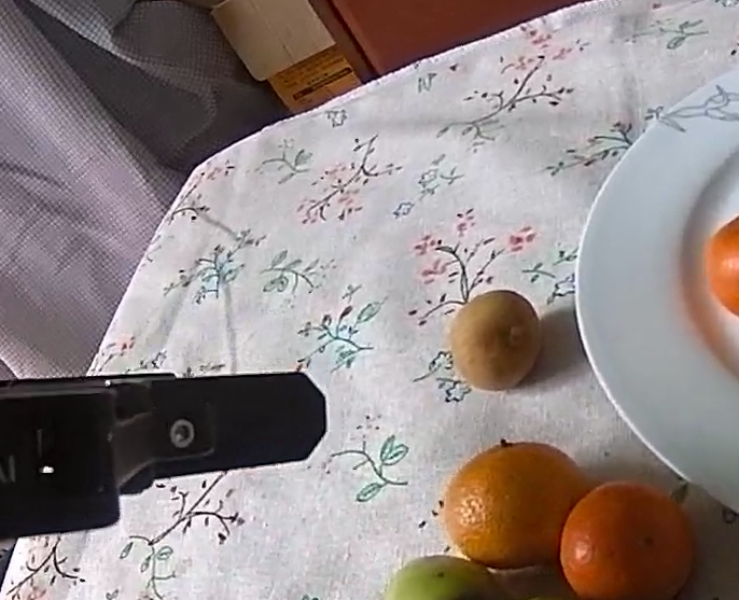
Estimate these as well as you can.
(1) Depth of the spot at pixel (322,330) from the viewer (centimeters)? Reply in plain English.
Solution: The z-distance from the camera to the spot at pixel (322,330) is 30.8 centimeters.
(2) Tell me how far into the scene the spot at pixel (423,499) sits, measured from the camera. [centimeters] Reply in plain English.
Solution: The distance between the lens and the spot at pixel (423,499) is 22.4 centimeters.
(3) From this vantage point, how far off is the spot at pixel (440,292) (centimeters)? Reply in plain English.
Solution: Seen from the camera, the spot at pixel (440,292) lies at a depth of 28.5 centimeters.
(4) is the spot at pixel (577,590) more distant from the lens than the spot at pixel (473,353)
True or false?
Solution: False.
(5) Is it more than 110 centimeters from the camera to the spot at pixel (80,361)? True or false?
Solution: False.
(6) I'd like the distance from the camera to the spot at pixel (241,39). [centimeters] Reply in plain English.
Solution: From where the picture was taken, the spot at pixel (241,39) is about 57.0 centimeters away.
